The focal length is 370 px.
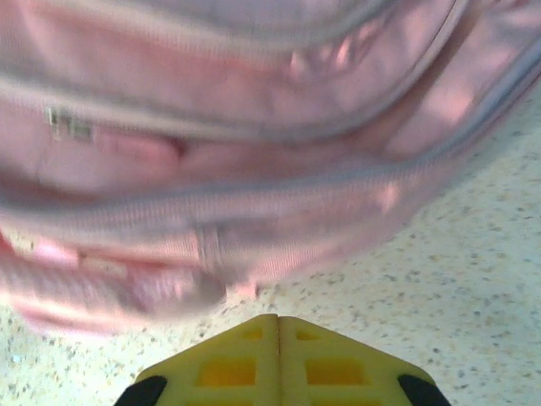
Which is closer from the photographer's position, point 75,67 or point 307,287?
point 75,67

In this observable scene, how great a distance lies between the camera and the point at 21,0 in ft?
0.395

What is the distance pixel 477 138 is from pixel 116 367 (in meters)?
0.205

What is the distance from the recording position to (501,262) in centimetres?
17.3

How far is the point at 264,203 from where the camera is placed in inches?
5.52

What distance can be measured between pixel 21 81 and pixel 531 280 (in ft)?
0.734

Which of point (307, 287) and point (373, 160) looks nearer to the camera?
point (373, 160)

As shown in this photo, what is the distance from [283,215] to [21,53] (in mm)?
106

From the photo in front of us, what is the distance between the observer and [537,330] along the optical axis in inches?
6.59

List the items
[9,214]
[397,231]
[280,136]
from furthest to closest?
1. [397,231]
2. [280,136]
3. [9,214]

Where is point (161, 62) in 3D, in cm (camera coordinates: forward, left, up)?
(13.4, 3.9, 5.1)

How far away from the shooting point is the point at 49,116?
13.1 centimetres

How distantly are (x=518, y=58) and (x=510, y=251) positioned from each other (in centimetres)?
8.8

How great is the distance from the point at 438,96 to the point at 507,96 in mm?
30

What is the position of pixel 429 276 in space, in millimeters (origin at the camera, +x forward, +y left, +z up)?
(176, -76, -35)

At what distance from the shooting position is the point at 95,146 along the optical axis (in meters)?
0.137

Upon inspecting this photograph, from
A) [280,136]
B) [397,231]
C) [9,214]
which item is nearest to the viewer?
[9,214]

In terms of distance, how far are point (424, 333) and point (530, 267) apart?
58 millimetres

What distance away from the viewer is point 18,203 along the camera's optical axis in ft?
0.423

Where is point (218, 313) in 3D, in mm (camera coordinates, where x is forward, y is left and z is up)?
(186, 26, -55)

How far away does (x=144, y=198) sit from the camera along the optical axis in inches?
5.25

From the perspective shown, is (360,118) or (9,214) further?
(360,118)

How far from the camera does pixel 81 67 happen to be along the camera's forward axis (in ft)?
0.422
